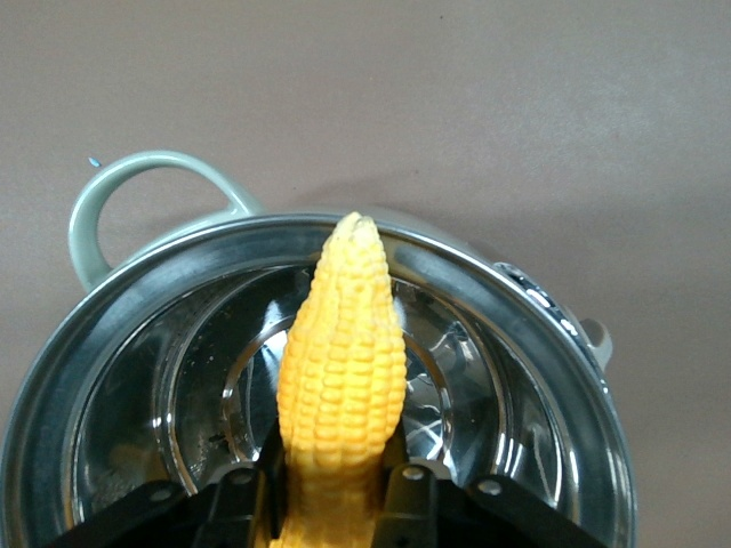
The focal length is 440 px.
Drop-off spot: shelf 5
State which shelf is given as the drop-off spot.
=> Shelf 5
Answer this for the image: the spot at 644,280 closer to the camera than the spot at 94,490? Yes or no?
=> no
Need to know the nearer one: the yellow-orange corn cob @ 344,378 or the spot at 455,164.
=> It looks like the yellow-orange corn cob @ 344,378 is nearer.
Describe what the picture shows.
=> A black gripper holds a yellow corn cob over a shiny metal pot with a pale green handle, on a plain brownish-grey surface.
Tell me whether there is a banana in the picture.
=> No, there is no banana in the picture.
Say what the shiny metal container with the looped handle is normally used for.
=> Cooking food
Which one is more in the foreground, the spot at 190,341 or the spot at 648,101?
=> The spot at 190,341 is nearer.
